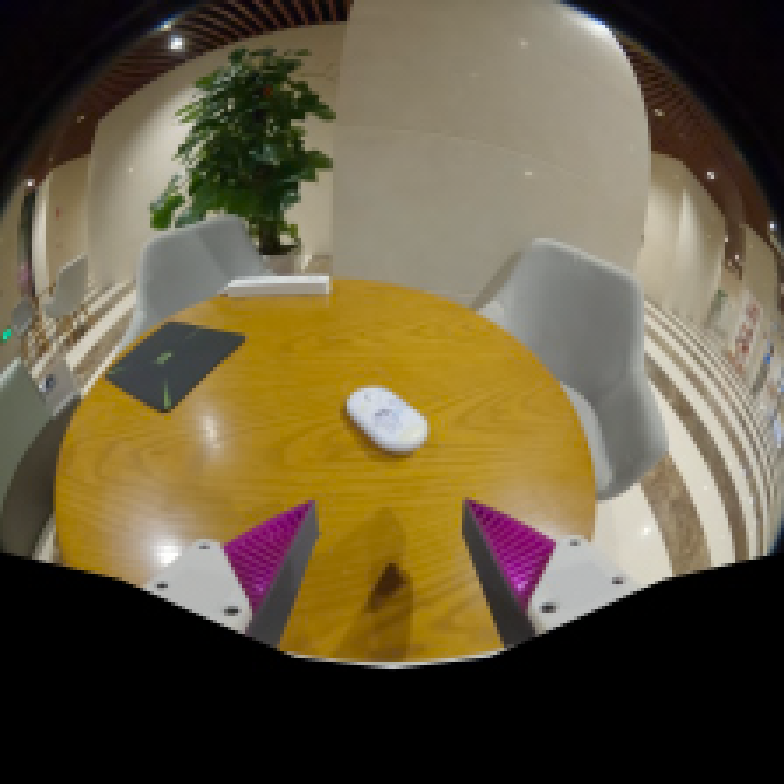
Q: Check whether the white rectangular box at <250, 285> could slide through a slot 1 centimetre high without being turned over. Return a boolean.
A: false
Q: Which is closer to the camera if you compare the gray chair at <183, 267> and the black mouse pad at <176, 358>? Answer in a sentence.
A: That would be the black mouse pad.
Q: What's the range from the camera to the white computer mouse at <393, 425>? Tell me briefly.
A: Roughly 31.3 centimetres.
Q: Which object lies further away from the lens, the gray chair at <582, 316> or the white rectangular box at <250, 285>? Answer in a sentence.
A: The farther one is the gray chair.
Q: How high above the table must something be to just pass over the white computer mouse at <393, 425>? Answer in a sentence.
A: Its top is 2.4 centimetres up.
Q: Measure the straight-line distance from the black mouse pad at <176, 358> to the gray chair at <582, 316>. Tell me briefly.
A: Approximately 115.1 centimetres.
